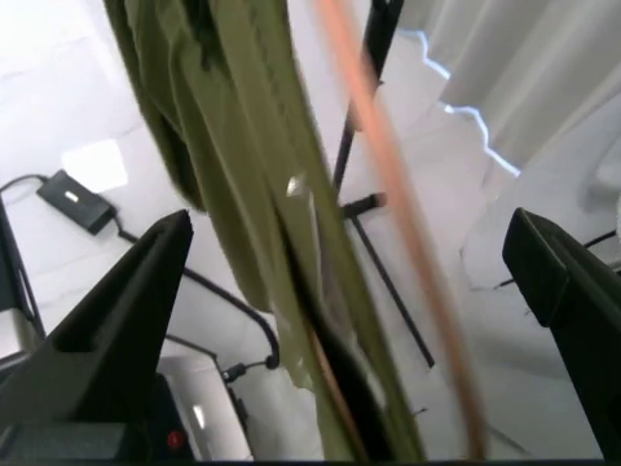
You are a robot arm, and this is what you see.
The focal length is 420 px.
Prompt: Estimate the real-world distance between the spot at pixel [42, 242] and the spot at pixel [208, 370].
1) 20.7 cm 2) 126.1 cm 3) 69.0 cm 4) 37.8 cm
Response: 3)

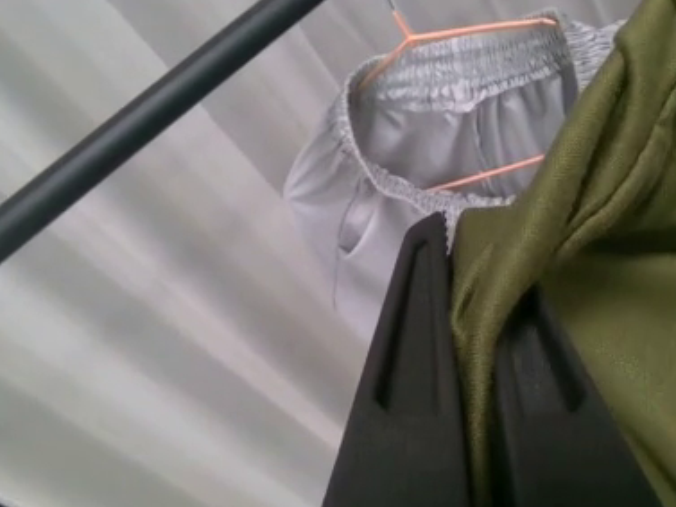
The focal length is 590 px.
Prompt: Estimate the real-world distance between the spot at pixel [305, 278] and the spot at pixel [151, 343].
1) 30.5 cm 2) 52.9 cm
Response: 1)

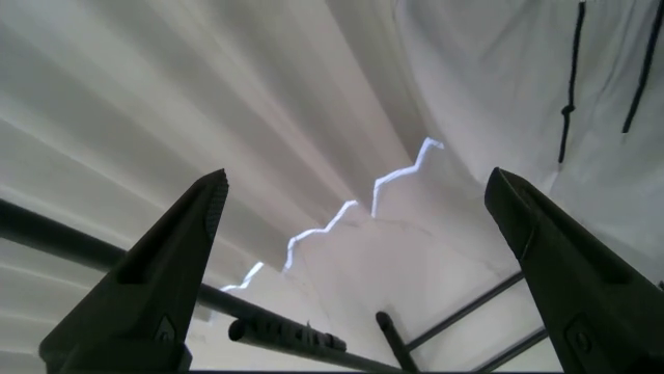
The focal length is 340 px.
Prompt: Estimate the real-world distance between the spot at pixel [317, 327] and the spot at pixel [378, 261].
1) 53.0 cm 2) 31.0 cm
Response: 2)

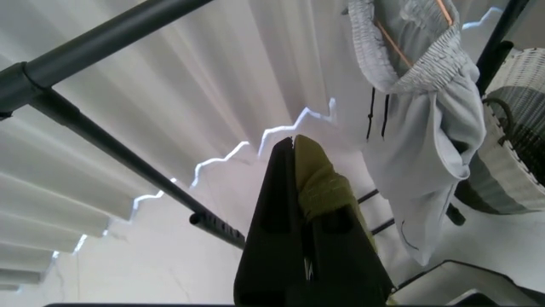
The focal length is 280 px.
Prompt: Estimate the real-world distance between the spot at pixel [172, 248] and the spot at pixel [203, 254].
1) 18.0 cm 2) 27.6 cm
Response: 1)

